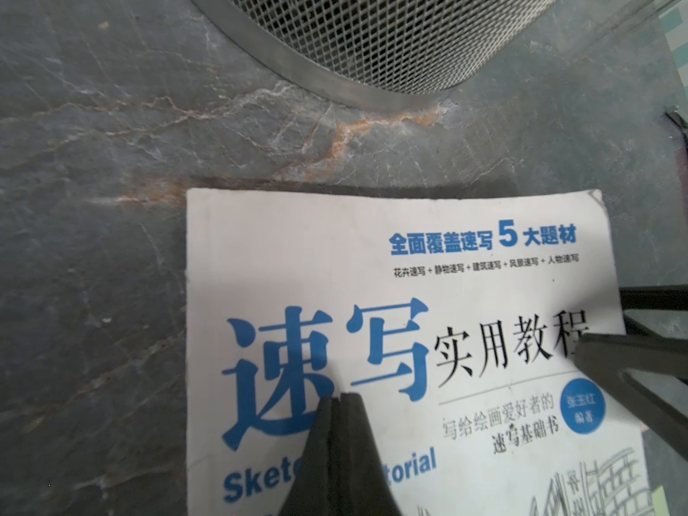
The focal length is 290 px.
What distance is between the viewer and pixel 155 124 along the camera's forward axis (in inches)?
4.08

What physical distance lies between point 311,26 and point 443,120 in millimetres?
97

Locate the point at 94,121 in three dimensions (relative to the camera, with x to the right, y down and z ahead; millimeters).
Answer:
(-86, -44, 95)

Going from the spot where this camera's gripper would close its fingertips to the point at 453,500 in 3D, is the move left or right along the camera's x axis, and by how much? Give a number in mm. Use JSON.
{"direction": "right", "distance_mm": 44}

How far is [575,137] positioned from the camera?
0.779 feet

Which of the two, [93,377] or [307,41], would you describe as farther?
[307,41]

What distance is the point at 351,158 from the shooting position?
13.9cm

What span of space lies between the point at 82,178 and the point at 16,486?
0.082 meters

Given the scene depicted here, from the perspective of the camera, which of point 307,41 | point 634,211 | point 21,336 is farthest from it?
point 634,211

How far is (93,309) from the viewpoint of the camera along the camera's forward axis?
0.086m

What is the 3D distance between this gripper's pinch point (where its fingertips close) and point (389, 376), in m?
0.024

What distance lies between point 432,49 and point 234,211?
0.330ft

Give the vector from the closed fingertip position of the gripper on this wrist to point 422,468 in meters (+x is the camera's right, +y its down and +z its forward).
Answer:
(0.032, 0.023, 0.011)

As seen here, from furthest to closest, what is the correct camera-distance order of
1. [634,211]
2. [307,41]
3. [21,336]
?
[634,211], [307,41], [21,336]

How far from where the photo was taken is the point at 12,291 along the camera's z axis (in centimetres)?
7.9

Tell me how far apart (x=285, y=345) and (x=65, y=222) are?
0.078 m

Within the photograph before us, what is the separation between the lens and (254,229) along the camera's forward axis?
99 millimetres

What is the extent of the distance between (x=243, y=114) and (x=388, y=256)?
0.082 meters

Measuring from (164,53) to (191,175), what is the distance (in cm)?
4.9

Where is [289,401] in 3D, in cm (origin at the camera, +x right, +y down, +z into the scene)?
(-1.8, 4.3, 9.3)

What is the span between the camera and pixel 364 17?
4.11 inches

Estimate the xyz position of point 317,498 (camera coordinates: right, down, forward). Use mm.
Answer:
(-6, 47, 61)

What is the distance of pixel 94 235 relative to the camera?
0.090 m

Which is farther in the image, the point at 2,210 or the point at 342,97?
the point at 342,97

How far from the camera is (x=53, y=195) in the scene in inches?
3.43

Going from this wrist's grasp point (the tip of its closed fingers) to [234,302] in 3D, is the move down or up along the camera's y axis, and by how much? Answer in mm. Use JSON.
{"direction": "up", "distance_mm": 35}

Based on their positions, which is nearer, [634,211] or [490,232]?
[490,232]
